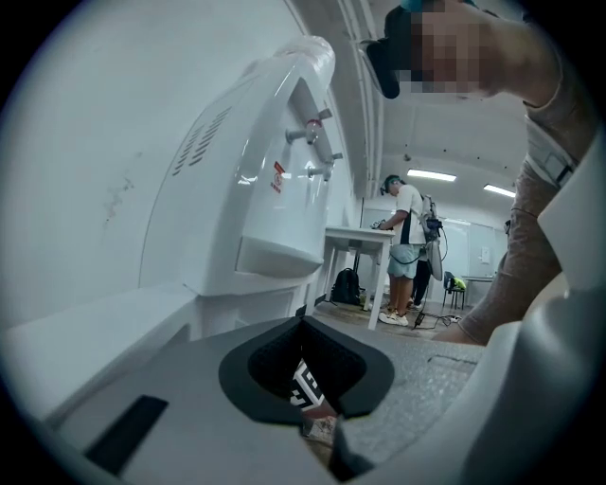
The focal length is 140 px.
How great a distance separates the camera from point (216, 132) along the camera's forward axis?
0.513ft

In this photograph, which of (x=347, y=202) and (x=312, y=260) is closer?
(x=312, y=260)

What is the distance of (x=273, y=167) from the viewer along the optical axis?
200 millimetres

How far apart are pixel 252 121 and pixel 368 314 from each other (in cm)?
187.8

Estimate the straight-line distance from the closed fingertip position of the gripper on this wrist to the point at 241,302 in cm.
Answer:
13.8

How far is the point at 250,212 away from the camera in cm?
17.0

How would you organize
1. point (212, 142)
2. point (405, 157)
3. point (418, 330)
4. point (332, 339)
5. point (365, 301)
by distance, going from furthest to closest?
1. point (405, 157)
2. point (365, 301)
3. point (418, 330)
4. point (212, 142)
5. point (332, 339)

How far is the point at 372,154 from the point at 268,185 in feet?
10.840

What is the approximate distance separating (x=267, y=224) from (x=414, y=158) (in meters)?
4.677

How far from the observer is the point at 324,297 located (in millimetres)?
1842

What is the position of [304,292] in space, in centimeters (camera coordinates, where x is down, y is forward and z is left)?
(41.0, 114.3, -2.0)

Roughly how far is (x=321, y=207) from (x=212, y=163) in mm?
286

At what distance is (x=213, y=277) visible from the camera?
10.5 cm

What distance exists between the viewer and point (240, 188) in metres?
0.120

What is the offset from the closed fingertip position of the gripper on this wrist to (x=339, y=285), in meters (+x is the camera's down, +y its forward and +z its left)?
(0.577, 1.902, -0.542)

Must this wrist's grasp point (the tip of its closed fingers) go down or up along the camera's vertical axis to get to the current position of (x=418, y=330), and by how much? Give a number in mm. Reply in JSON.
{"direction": "down", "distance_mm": 882}

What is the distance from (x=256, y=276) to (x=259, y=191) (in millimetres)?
110

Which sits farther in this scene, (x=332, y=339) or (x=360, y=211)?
(x=360, y=211)

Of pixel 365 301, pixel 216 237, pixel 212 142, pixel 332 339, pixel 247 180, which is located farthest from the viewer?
pixel 365 301

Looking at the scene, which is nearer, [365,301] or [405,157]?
[365,301]

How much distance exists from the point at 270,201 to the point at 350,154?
127.73 inches

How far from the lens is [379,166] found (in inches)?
111.76

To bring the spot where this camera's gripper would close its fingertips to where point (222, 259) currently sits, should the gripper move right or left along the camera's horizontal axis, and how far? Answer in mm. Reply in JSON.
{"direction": "left", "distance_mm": 75}

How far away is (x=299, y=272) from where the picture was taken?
0.737 feet

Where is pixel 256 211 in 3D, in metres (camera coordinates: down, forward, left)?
(-0.041, 0.180, 0.060)

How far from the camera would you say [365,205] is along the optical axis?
13.809 ft

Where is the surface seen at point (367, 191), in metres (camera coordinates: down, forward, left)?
(-1.549, 3.967, -1.995)
